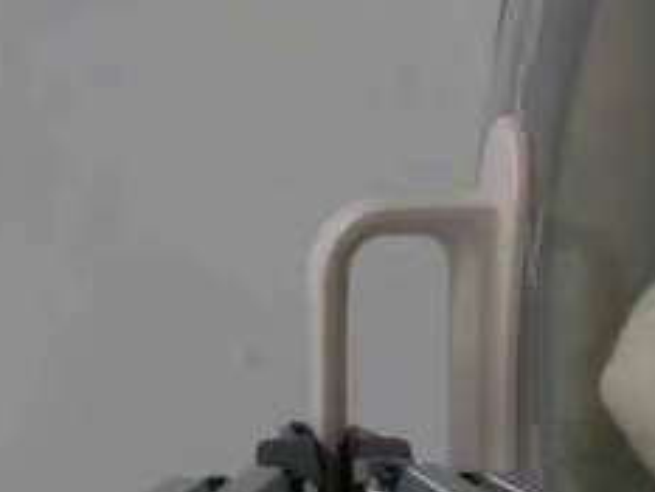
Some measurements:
true distance the spot at pixel x=282, y=21 to the spot at pixel x=276, y=226: 0.113 m
camera-to-spot at pixel x=276, y=226 distance: 0.514 m
lens-to-spot at pixel x=54, y=324 distance: 0.513 m
the spot at pixel x=394, y=417 camera distance: 0.526 m
the spot at pixel x=282, y=21 depth from viewpoint: 0.506 m
the spot at pixel x=12, y=60 distance from lens: 0.499 m
the spot at pixel x=439, y=181 depth value: 0.517 m
